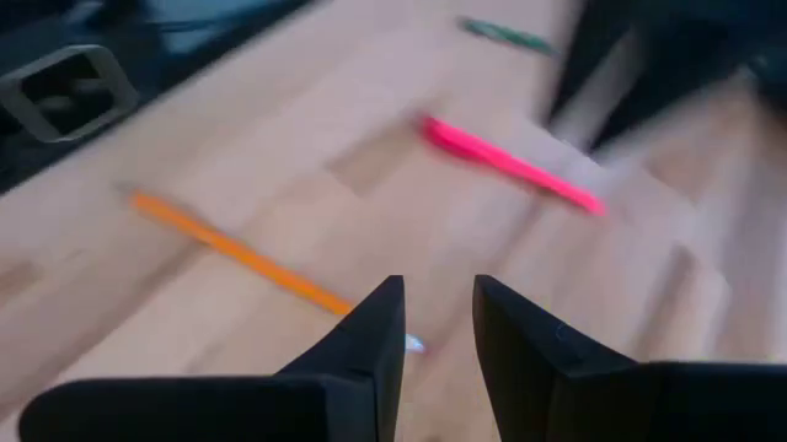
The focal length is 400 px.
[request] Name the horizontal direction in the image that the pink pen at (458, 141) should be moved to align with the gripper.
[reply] Left
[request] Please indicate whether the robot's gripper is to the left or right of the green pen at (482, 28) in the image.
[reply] Left
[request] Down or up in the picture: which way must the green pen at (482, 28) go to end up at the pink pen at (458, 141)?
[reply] Down
